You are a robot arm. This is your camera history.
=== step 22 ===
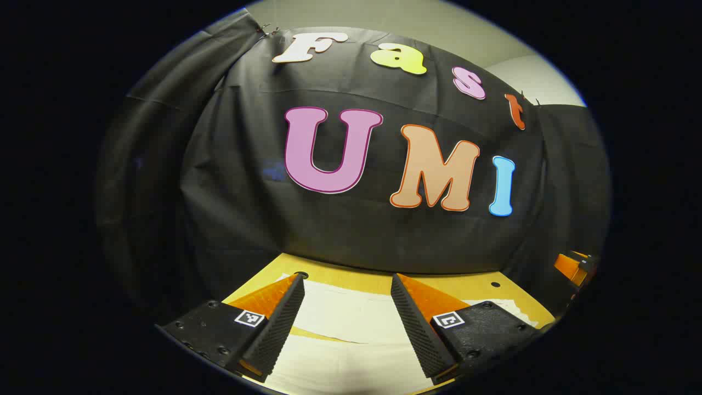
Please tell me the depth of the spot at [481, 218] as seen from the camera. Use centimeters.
51.8 cm

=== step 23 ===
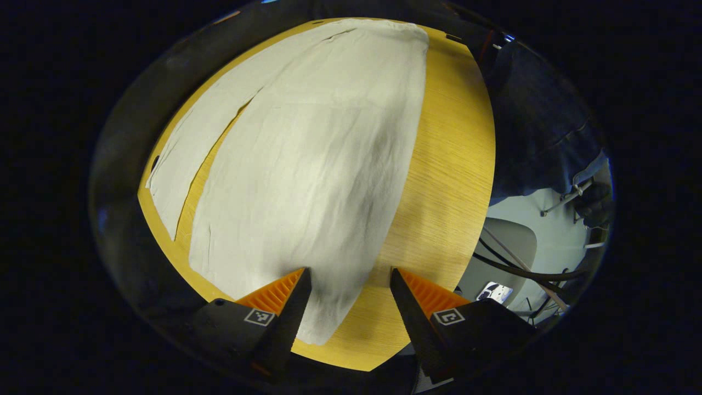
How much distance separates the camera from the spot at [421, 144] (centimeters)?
16.5 cm

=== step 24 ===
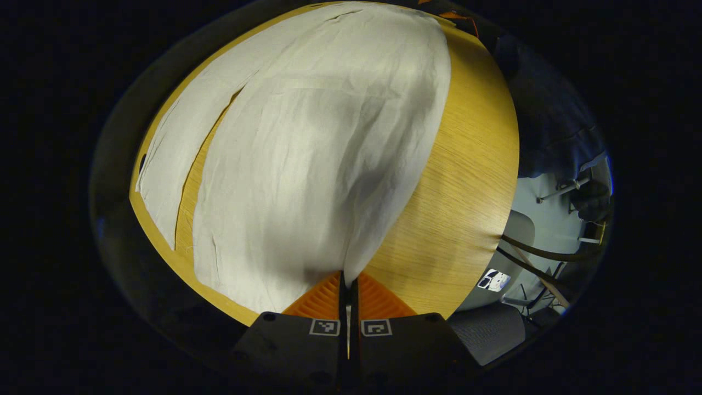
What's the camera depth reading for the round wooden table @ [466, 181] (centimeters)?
14.2 cm

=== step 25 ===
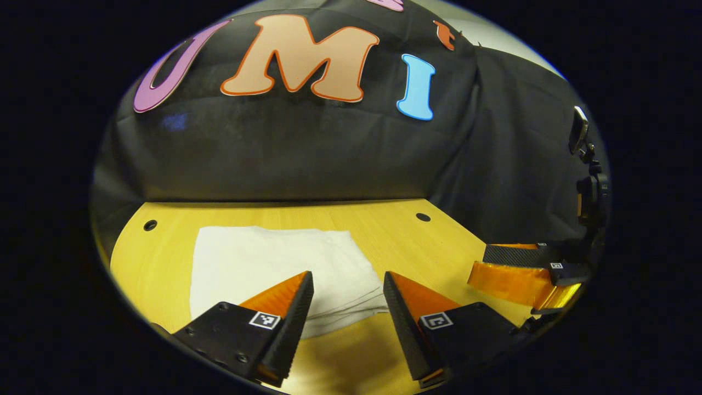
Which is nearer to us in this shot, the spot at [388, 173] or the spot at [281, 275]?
The spot at [281, 275]

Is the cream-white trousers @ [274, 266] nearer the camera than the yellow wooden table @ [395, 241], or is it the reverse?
The cream-white trousers

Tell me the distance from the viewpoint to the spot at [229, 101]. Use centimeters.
25.3 cm

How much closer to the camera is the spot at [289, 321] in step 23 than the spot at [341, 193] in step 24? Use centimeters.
6.6 cm

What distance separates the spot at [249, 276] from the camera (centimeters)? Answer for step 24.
16.3 cm

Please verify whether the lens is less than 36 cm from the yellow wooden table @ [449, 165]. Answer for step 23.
Yes

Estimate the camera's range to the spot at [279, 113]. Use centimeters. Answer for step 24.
15.1 cm

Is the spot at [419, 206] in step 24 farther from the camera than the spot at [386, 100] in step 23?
No

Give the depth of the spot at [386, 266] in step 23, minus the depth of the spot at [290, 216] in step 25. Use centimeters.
-30.5 cm

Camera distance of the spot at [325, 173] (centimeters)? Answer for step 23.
16.9 cm

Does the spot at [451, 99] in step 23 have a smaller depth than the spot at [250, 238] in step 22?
Yes

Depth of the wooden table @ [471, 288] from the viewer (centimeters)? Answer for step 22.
44.0 cm

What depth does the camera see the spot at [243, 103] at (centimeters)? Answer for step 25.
27.4 cm

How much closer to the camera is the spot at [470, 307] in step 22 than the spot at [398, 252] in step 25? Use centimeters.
33.1 cm

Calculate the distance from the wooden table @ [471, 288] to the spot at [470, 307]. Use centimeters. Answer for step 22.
60.3 cm

